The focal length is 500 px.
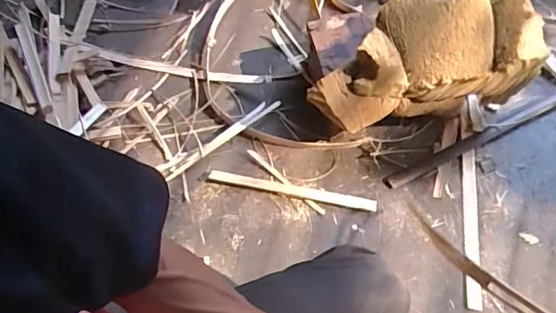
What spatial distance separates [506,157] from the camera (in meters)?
0.892

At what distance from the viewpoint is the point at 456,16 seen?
81.8cm

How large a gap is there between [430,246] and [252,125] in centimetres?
36.6

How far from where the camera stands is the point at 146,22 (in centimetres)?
102.8

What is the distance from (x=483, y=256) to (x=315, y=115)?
0.375 m

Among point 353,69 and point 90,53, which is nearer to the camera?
point 353,69

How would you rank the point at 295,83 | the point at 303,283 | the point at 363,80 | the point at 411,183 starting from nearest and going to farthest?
the point at 303,283 → the point at 363,80 → the point at 411,183 → the point at 295,83

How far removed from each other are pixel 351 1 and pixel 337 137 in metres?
0.368

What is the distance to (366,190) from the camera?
865 millimetres

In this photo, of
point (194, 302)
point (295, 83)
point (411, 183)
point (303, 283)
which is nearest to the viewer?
point (194, 302)

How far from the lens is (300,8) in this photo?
1.066 metres

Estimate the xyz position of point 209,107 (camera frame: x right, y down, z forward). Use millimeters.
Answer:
(-126, -90, 927)

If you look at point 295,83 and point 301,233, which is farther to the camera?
point 295,83

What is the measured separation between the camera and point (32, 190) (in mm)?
237

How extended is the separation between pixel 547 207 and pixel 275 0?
65.5 cm

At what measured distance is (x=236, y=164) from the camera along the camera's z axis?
34.87 inches

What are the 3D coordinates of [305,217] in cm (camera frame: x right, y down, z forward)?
(4.6, 10.2, 84.6)

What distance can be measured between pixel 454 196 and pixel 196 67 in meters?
0.529

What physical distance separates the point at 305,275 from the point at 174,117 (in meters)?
0.471

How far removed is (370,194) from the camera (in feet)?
2.824

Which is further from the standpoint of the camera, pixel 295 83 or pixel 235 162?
pixel 295 83

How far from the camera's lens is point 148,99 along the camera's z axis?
3.087 feet

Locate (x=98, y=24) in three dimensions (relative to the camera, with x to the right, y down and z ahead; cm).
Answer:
(-36.4, -26.8, 101.6)
